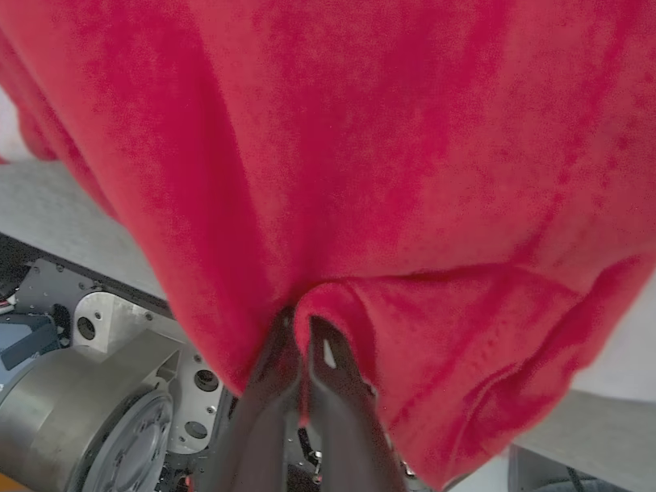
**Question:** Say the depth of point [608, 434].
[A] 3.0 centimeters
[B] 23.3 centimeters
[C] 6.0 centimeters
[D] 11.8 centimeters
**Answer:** D

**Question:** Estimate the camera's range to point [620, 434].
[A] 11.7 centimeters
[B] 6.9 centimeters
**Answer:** A

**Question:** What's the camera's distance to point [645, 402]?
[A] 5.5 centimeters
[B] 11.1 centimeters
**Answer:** B

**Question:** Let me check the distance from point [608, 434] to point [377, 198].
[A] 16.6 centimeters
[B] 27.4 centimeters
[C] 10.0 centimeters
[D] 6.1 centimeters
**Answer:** C

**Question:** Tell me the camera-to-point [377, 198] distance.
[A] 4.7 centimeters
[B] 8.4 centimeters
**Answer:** B

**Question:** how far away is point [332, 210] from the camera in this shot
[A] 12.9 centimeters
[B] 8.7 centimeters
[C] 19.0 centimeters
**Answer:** B

